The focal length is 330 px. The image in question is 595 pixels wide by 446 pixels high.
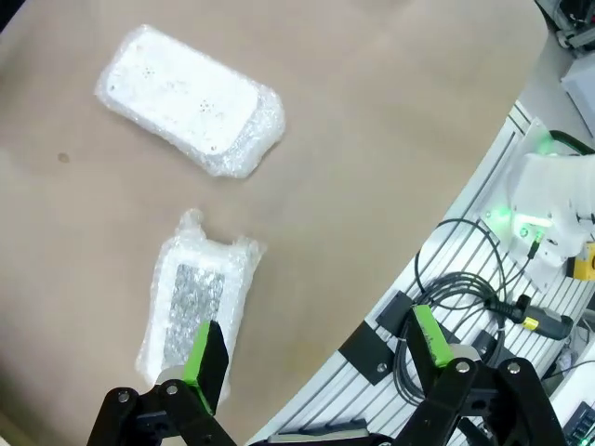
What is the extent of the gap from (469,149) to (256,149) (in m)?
0.245

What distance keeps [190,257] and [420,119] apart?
0.273 meters

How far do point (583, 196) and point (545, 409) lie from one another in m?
0.425

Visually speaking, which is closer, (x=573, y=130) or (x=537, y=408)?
(x=537, y=408)

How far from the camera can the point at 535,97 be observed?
1.322 m

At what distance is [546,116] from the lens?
1346 millimetres

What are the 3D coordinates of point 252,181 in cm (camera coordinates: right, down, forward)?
(-4.9, -5.4, 31.9)

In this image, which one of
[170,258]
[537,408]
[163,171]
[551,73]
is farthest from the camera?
[551,73]

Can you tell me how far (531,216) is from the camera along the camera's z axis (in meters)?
0.451

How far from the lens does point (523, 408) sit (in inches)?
2.68

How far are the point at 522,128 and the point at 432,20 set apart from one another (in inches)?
12.08

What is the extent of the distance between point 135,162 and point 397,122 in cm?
27.3

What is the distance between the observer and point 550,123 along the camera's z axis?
1.357m

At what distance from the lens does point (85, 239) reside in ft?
0.990

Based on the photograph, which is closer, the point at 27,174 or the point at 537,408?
the point at 537,408

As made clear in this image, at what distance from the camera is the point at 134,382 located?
326 mm

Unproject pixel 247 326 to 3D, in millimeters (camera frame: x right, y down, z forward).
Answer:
(-57, 92, 334)

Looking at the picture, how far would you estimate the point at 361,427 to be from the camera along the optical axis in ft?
1.646

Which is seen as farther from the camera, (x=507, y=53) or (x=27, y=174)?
(x=507, y=53)

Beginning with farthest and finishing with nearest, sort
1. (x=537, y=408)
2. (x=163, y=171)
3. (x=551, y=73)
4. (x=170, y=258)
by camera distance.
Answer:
(x=551, y=73) > (x=163, y=171) > (x=170, y=258) > (x=537, y=408)

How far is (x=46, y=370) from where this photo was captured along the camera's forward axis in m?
0.308

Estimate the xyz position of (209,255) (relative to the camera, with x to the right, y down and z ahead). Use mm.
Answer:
(-77, 14, 267)

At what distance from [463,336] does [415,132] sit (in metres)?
0.369
